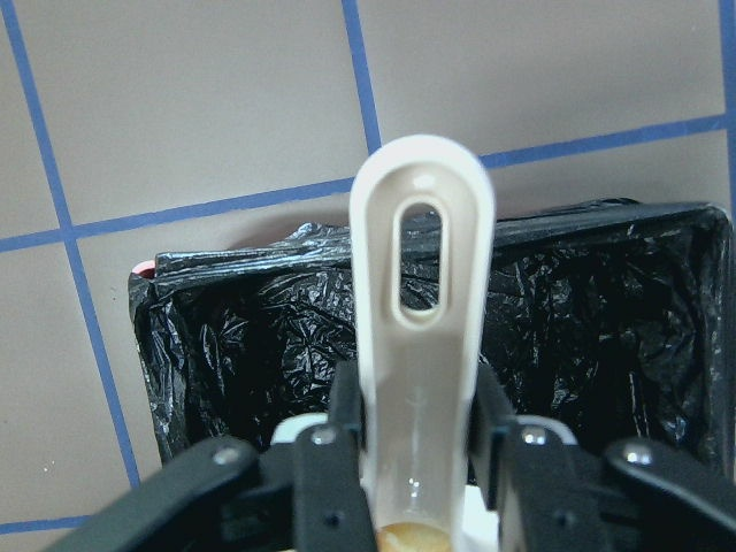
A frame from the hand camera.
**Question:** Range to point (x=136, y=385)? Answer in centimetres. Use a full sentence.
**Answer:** The distance between the lens and point (x=136, y=385) is 41.1 centimetres.

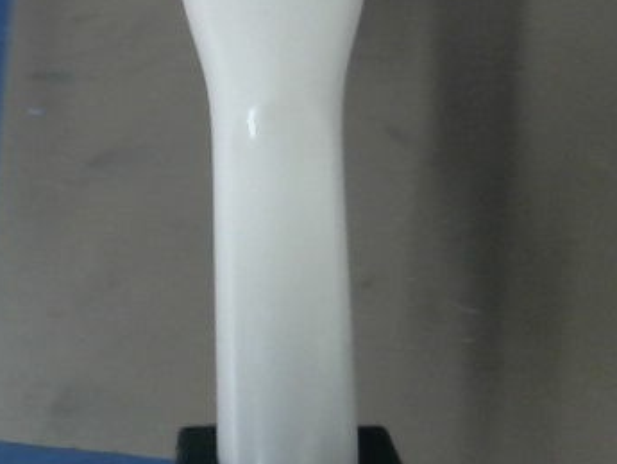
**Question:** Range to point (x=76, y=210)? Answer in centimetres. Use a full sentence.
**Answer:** The distance between the lens and point (x=76, y=210) is 25.5 centimetres.

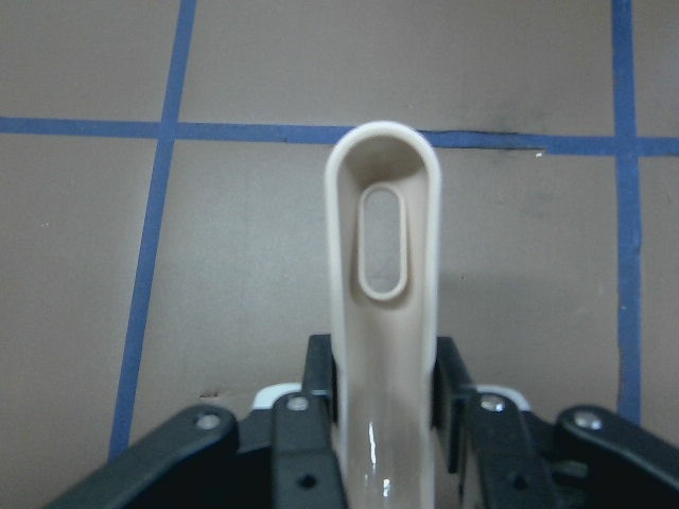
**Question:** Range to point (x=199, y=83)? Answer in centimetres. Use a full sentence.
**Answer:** The distance between the lens and point (x=199, y=83) is 28.8 centimetres.

